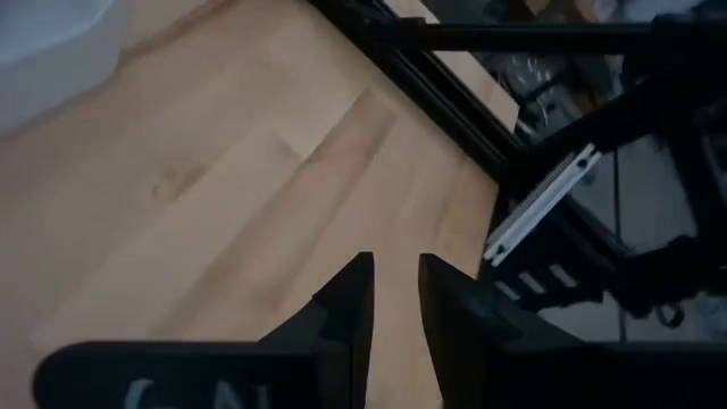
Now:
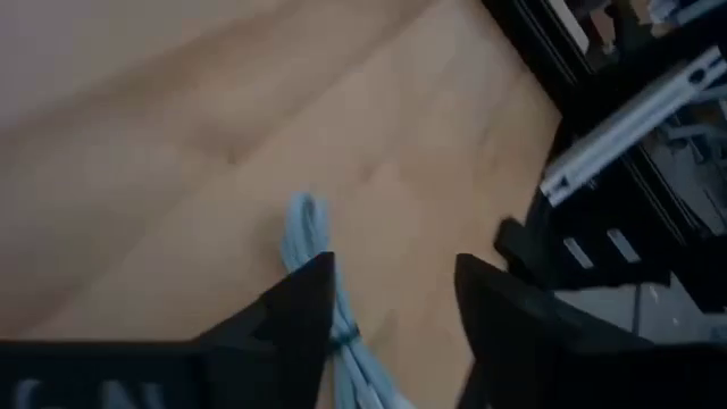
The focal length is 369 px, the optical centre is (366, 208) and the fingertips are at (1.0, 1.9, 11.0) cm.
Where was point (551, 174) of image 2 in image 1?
[492, 243]
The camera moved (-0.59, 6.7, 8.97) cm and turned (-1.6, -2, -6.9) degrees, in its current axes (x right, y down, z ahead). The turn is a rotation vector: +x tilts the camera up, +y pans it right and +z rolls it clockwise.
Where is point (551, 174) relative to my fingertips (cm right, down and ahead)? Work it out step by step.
Same point in image 1: (492, 243)
Lens distortion: small
Without the rotation = (492, 243) rotated by (1.6, 2, 6.9) degrees = (502, 249)
Disparity in y = 249 - 174 = 75 px
Pixels from centre = 249 - 208 = 41 px
Depth = (focal length · move down - pixels from centre · move ahead) / disparity = (369 · 6.7 - 41 · 8.97) / 75 = (2472.3 - 367.77) / 75 = 2104.53 / 75 = 28.1 cm
Right of the camera ≈ 14.3 cm
Down from the camera ≈ -2.6 cm
Offset = (right, down, depth) - fingertips = (14.3, -2.6, 28.1) - (1.0, 1.9, 11.0) = (13.3, -4.5, 17.1) cm
Between the fingers? no
